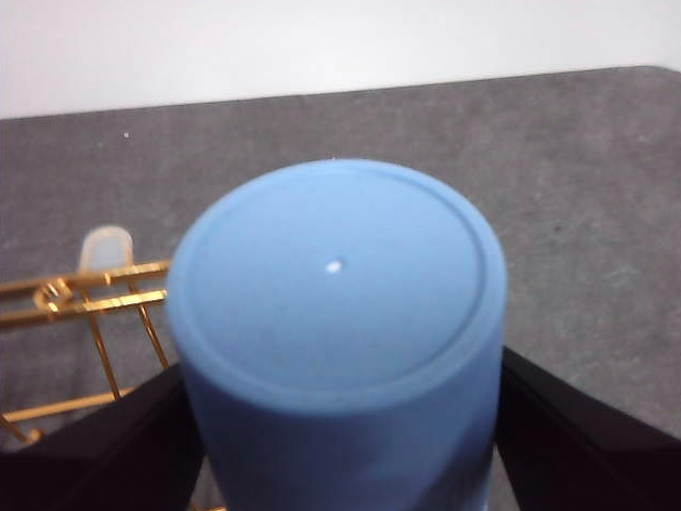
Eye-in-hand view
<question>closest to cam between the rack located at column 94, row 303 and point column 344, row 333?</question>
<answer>point column 344, row 333</answer>
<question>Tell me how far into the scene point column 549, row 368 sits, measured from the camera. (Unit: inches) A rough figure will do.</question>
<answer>approx. 13 inches</answer>
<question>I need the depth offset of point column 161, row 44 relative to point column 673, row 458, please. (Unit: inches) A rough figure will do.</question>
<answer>approx. 18 inches</answer>
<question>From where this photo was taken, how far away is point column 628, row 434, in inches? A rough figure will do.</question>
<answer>approx. 3 inches</answer>
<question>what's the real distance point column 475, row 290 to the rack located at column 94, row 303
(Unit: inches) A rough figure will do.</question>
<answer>approx. 5 inches</answer>
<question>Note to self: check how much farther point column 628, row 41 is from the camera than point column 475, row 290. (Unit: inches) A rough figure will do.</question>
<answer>approx. 22 inches</answer>
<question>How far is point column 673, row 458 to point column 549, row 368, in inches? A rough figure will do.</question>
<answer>approx. 12 inches</answer>
